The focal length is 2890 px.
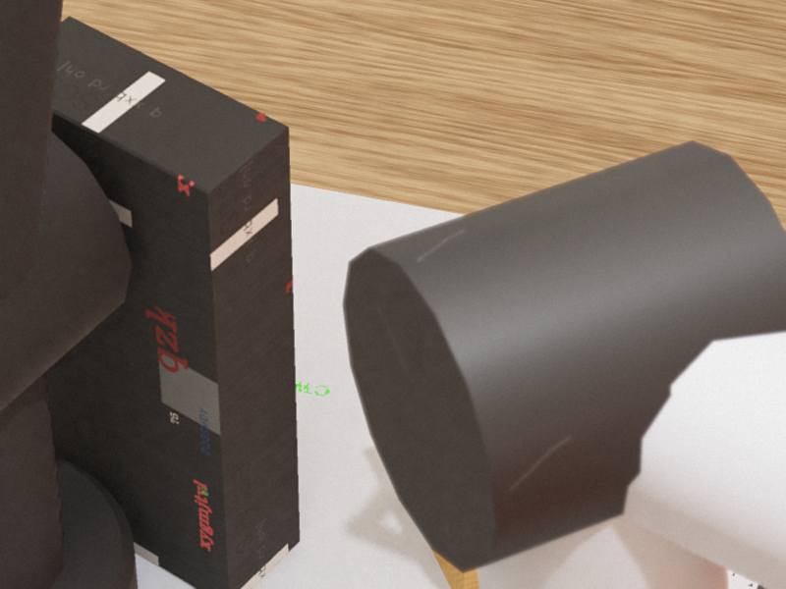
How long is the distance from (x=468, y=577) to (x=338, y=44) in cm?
173.8

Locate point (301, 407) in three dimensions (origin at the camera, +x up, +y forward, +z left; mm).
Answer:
(-41, 1046, 33)

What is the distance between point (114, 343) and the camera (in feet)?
3.038

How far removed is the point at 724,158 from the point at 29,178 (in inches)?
11.11

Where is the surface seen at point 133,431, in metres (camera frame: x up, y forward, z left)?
(-0.045, 0.950, 0.085)

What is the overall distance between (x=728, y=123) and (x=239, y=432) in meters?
1.714

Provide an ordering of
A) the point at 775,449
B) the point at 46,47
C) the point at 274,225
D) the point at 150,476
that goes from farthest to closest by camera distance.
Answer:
the point at 150,476
the point at 274,225
the point at 46,47
the point at 775,449

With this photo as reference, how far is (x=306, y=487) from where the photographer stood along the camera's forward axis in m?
1.018

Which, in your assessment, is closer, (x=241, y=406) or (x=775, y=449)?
(x=775, y=449)

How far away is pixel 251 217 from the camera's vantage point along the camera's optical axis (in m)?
0.873

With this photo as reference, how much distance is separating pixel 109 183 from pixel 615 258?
34.6 cm

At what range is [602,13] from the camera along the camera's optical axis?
8.881 ft

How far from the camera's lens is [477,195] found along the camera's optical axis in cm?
252.2

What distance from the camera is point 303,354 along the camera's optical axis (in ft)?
3.497

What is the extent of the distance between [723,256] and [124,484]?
17.60 inches

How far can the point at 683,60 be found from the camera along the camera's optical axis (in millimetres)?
2657

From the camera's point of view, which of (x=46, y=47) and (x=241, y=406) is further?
(x=241, y=406)

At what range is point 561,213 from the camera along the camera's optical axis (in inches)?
22.22

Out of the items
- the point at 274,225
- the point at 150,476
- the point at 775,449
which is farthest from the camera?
the point at 150,476

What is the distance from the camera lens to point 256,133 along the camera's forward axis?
865mm

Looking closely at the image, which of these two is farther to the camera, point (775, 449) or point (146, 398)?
point (146, 398)

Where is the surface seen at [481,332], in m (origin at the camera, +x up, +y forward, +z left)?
(-0.007, 0.544, -0.017)

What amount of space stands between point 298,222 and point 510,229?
0.560 metres
